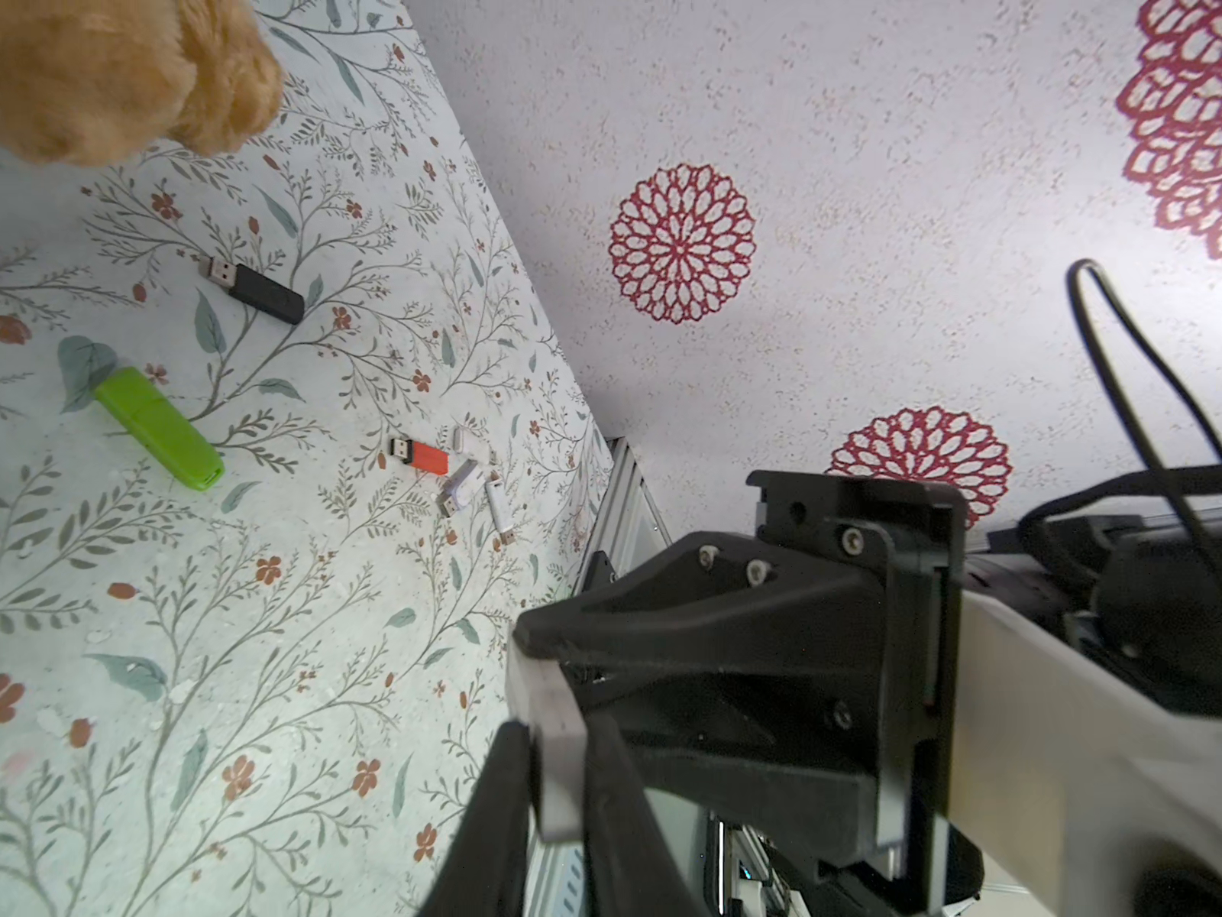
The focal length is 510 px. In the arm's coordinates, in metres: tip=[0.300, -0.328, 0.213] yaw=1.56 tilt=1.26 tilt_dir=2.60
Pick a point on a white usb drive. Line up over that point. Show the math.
White usb drive: at (557, 714)
Spot straight below the gripper: (107, 748)
Gap right in the image ≈ -0.007 m (as if seen from straight overhead; perspective puts the point's pixel right of the landing spot)
Gap up in the image ≈ 0.005 m
Image right, in the arm's axes = (cos(yaw), sin(yaw)) = (cos(1.56), sin(1.56)) = (0.011, 1.000)
Image up, in the arm's axes = (-sin(yaw), cos(yaw)) = (-1.000, 0.011)
Move = gap right × image right + gap up × image up = -0.007 × (0.011, 1.000) + 0.005 × (-1.000, 0.011) = (-0.005, -0.007) m
Target = tip + move = (0.300, -0.328) + (-0.005, -0.007) = (0.295, -0.335) m
Distance to move = √((-0.005)² + (-0.007)²) = 0.009 m
Lined up already (within 0.02 m)? 0.009 < 0.02, so yes
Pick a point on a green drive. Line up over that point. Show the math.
Green drive: at (158, 426)
Spot straight below the gripper: (107, 748)
Gap right in the image ≈ -0.025 m (as if seen from straight overhead; perspective puts the point's pixel right of the landing spot)
Gap up in the image ≈ 0.117 m
Image right, in the arm's axes = (cos(yaw), sin(yaw)) = (cos(1.56), sin(1.56)) = (0.011, 1.000)
Image up, in the arm's axes = (-sin(yaw), cos(yaw)) = (-1.000, 0.011)
Move = gap right × image right + gap up × image up = -0.025 × (0.011, 1.000) + 0.117 × (-1.000, 0.011) = (-0.117, -0.024) m
Target = tip + move = (0.300, -0.328) + (-0.117, -0.024) = (0.183, -0.352) m
Distance to move = √((-0.117)² + (-0.024)²) = 0.119 m
Lined up already (within 0.02 m)? 0.119 ≥ 0.02, so no
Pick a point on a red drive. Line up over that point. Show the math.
Red drive: at (418, 457)
Spot straight below the gripper: (107, 748)
Gap right in the image ≈ 0.124 m
Gap up in the image ≈ 0.172 m
Image right, in the arm's axes = (cos(yaw), sin(yaw)) = (cos(1.56), sin(1.56)) = (0.011, 1.000)
Image up, in the arm's axes = (-sin(yaw), cos(yaw)) = (-1.000, 0.011)
Move = gap right × image right + gap up × image up = 0.124 × (0.011, 1.000) + 0.172 × (-1.000, 0.011) = (-0.171, 0.126) m
Target = tip + move = (0.300, -0.328) + (-0.171, 0.126) = (0.129, -0.202) m
Distance to move = √((-0.171)² + 0.126²) = 0.212 m
Lined up already (within 0.02 m)? 0.212 ≥ 0.02, so no
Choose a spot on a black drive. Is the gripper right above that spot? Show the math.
Black drive: at (252, 288)
Spot straight below the gripper: (107, 748)
Gap right in the image ≈ -0.011 m (as if seen from straight overhead; perspective puts the point's pixel right of the landing spot)
Gap up in the image ≈ 0.203 m
Image right, in the arm's axes = (cos(yaw), sin(yaw)) = (cos(1.56), sin(1.56)) = (0.011, 1.000)
Image up, in the arm's axes = (-sin(yaw), cos(yaw)) = (-1.000, 0.011)
Move = gap right × image right + gap up × image up = -0.011 × (0.011, 1.000) + 0.203 × (-1.000, 0.011) = (-0.203, -0.009) m
Target = tip + move = (0.300, -0.328) + (-0.203, -0.009) = (0.097, -0.337) m
Distance to move = √((-0.203)² + (-0.009)²) = 0.203 m
Lined up (within 0.02 m)? 0.203 ≥ 0.02, so no
